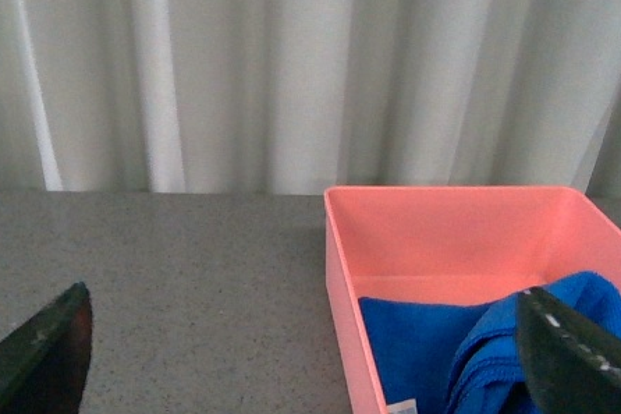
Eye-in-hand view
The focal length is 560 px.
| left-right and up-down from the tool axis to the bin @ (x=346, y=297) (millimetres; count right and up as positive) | [65, -218] |
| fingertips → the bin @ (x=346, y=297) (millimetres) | 332 |
